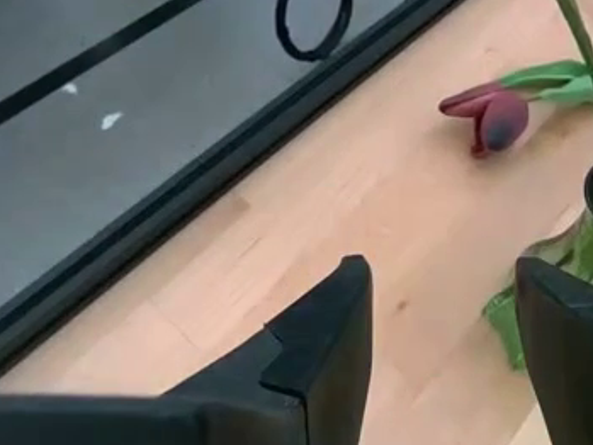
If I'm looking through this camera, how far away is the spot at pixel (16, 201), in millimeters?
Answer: approximately 1450 mm
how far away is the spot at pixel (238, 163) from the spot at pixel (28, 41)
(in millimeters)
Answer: approximately 1649 mm
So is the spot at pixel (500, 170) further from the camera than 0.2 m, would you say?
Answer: yes
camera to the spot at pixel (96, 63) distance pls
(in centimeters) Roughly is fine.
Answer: approximately 165 cm
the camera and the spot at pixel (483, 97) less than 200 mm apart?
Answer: no
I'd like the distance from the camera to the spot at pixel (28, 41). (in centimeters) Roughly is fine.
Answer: approximately 173 cm
